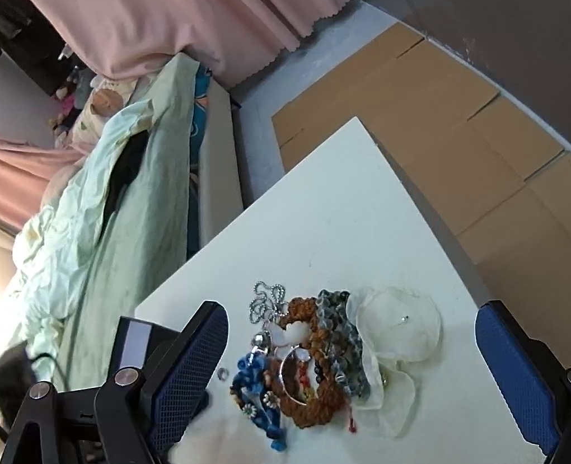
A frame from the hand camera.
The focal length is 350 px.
Measured from the camera, the white table at x=344, y=191 is 295 mm away.
Comparing how far pixel x=202, y=1 and the bed at x=131, y=230 are from the camera, the farther is pixel x=202, y=1.
Pixel x=397, y=209 and the bed at x=131, y=230 are 587 mm apart.
